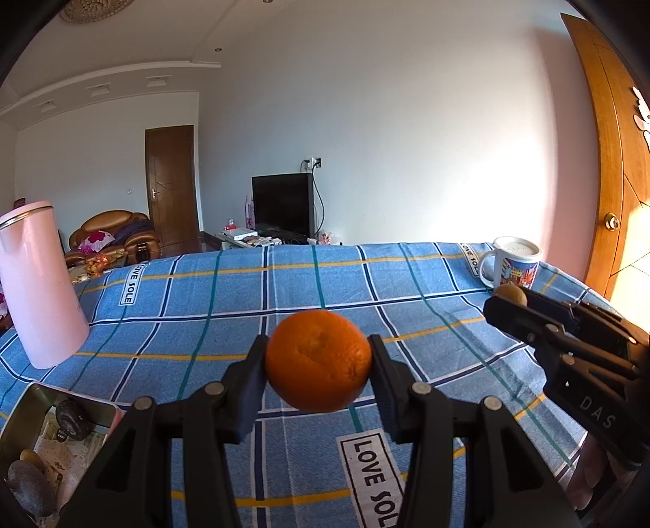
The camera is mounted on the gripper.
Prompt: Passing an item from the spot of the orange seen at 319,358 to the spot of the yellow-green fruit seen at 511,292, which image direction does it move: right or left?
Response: right

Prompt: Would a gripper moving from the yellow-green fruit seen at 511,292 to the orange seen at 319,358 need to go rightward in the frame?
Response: no

